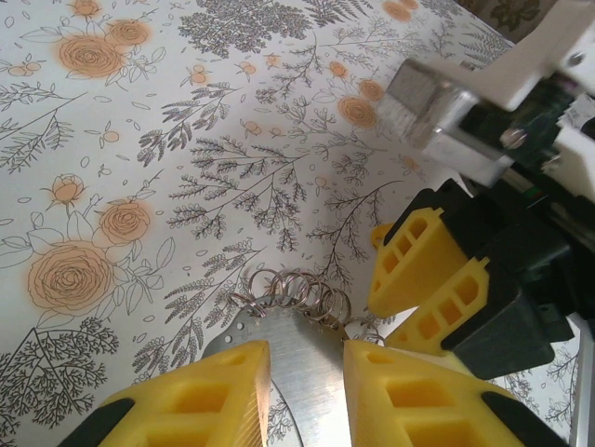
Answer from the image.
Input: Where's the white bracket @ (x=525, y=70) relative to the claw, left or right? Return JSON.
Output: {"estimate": "right"}
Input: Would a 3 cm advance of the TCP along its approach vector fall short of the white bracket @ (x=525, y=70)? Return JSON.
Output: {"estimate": true}
